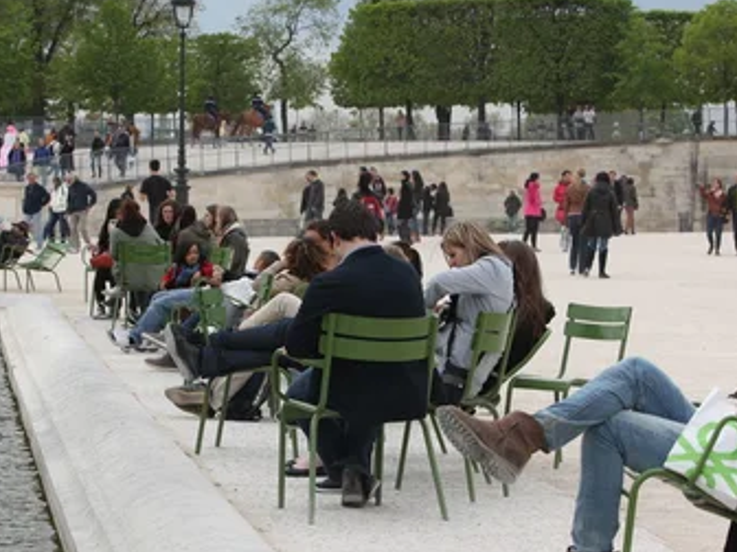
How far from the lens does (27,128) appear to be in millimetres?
55981

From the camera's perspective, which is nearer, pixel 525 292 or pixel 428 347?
pixel 428 347

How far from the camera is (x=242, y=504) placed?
7091 millimetres

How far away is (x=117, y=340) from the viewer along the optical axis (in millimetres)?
13726

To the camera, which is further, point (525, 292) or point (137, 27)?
point (137, 27)

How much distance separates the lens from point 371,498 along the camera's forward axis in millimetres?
7197

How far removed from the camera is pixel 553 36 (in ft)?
219

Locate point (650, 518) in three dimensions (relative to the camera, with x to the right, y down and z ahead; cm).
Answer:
(100, 86, 721)

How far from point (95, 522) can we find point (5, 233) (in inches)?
497

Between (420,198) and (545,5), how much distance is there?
2574cm

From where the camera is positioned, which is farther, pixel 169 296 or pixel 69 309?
pixel 69 309

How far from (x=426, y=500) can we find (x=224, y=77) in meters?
67.4

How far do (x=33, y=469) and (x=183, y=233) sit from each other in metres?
4.51

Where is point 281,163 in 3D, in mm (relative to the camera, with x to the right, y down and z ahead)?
(-2255, -2941, 53148)

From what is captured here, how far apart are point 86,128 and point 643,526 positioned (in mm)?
50089

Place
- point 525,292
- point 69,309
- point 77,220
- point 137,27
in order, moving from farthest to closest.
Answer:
1. point 137,27
2. point 77,220
3. point 69,309
4. point 525,292

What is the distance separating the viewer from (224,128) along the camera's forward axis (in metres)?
66.5

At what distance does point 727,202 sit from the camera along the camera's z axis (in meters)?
33.8

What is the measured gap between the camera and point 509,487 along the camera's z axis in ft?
24.8

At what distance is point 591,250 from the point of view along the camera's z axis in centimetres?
2442

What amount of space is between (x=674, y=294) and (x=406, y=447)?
12725 millimetres

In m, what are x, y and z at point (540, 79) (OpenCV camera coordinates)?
(5.65, -6.45, 67.05)

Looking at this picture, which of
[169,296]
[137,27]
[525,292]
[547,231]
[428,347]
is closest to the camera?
[428,347]
